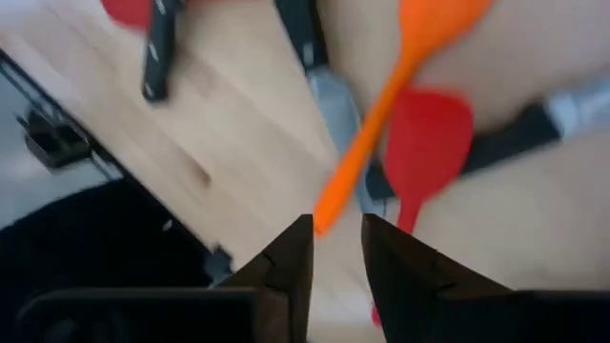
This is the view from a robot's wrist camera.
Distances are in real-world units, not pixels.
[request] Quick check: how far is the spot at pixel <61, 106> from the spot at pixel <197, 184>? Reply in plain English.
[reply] The spot at pixel <197, 184> lies at a distance from the spot at pixel <61, 106> of about 22.5 centimetres.
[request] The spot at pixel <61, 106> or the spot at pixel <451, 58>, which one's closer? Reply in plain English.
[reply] Of the spot at pixel <61, 106> and the spot at pixel <451, 58>, the one nearer the lens is the spot at pixel <451, 58>.
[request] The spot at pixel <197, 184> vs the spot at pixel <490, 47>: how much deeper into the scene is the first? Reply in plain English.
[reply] Relative to the spot at pixel <490, 47>, the spot at pixel <197, 184> is further back by 16.8 centimetres.
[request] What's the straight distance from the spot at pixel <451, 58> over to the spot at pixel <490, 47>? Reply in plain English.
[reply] The actual distance between the spot at pixel <451, 58> and the spot at pixel <490, 47> is close to 1.8 centimetres.
